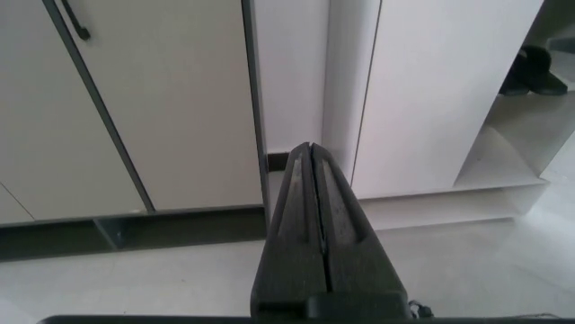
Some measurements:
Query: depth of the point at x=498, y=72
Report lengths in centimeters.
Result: 52.5 cm, roughly.
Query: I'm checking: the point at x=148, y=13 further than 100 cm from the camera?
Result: No.
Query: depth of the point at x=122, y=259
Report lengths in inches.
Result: 29.2 in.
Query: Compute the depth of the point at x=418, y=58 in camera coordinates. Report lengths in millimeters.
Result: It's 495 mm away.
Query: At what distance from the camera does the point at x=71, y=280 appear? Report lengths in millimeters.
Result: Around 705 mm.
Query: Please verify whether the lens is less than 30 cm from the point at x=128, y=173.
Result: No.
